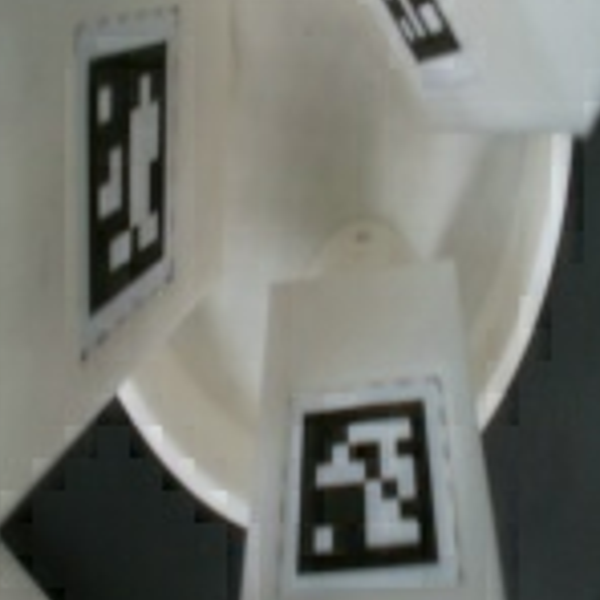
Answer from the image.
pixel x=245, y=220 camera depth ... 15.3 centimetres
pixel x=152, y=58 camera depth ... 10.2 centimetres
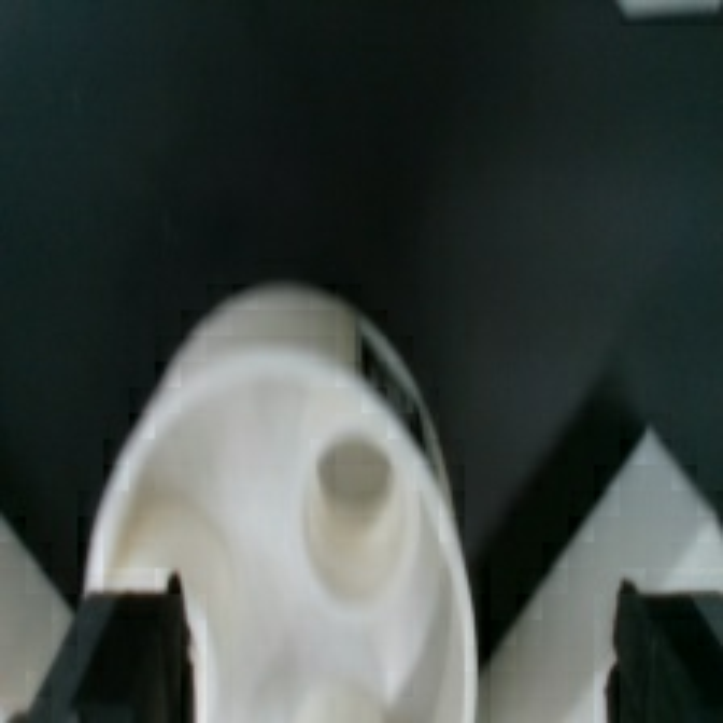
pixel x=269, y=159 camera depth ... 13.9 centimetres
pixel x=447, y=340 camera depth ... 15.0 centimetres
